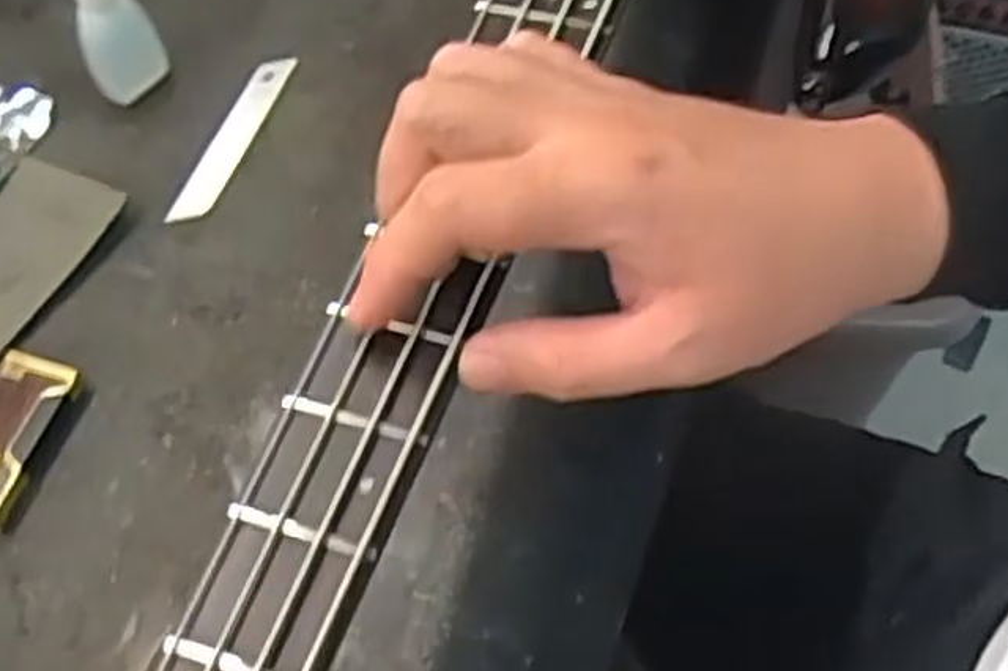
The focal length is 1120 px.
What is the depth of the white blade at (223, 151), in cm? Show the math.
Opposite edges: (281, 59), (183, 223)
Actual span ≈ 8.9 cm
Span in pixels = √((281 − 183)² + (223 − 59)²) = 191 px
Depth = focal length × actual span / span in pixels = 1120 × 8.9 / 191 = 52.2 cm
